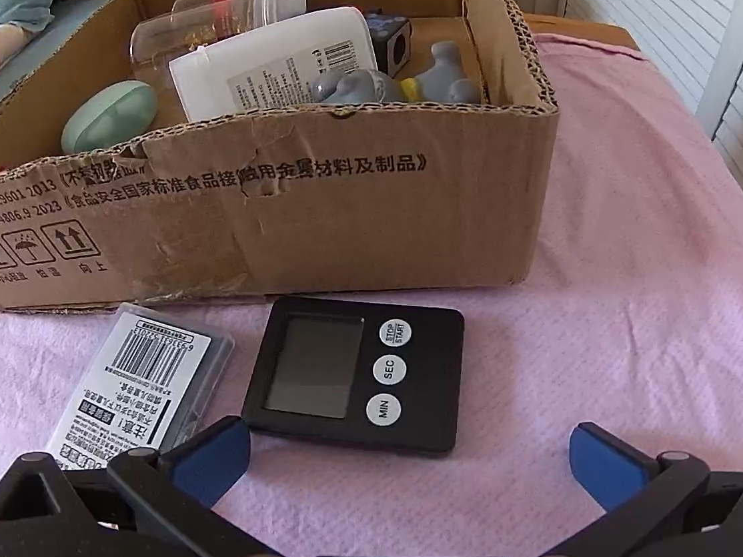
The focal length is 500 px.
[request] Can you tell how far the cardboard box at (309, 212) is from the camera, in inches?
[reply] It's roughly 5.6 in from the lens.
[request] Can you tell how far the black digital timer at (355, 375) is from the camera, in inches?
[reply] It's roughly 6.2 in from the lens.
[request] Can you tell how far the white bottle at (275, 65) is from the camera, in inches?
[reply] It's roughly 6.8 in from the lens.
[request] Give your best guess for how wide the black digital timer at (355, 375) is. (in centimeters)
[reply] Looks like 6.8 cm.
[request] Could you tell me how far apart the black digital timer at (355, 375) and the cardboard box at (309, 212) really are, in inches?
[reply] approx 2.1 in
